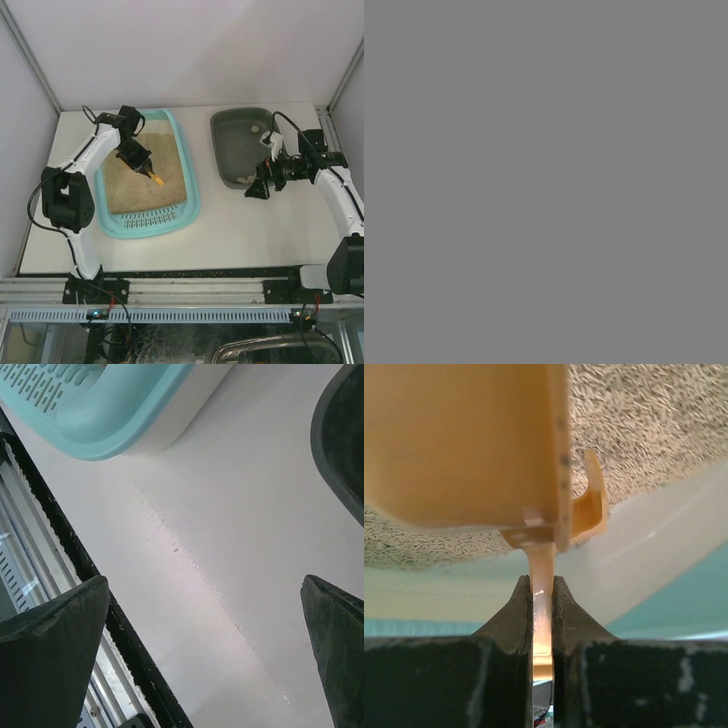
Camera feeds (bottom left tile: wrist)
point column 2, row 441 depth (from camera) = 501 mm
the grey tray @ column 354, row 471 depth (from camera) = 262 mm
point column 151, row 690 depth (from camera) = 375 mm
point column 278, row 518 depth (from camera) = 301 mm
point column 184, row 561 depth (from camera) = 350 mm
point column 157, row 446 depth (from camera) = 334 mm
